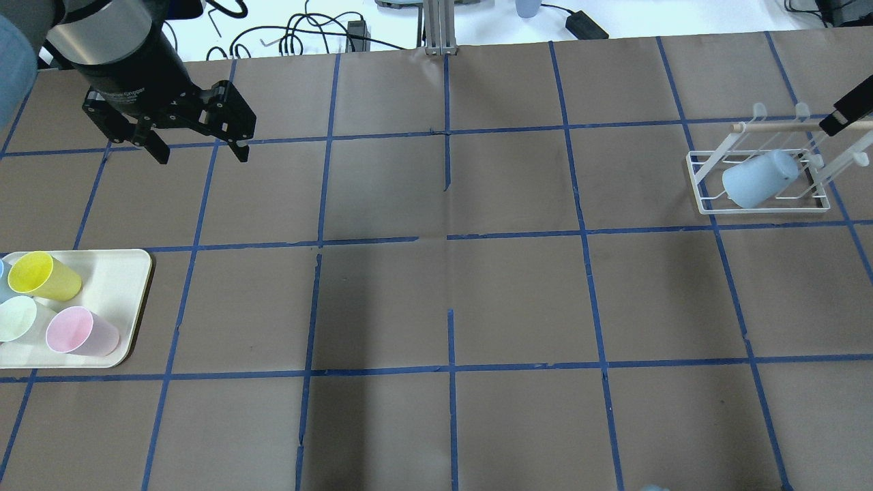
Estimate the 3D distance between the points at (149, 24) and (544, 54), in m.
0.85
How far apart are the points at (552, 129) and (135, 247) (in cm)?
84.5
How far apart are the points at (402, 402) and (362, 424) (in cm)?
7.0
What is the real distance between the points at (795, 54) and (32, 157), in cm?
164.4
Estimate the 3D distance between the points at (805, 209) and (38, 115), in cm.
158.6
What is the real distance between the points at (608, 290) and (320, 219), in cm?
54.3
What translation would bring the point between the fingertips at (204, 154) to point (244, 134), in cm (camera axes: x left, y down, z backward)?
-6.7, -1.1, 5.4
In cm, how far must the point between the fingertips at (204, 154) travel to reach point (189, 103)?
10.2
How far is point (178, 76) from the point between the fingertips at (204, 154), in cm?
13.2
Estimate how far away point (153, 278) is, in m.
0.88
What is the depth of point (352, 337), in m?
0.82
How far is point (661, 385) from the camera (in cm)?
75.5
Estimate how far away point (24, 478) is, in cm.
74.6
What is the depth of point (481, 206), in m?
0.91
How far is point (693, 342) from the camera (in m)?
0.78
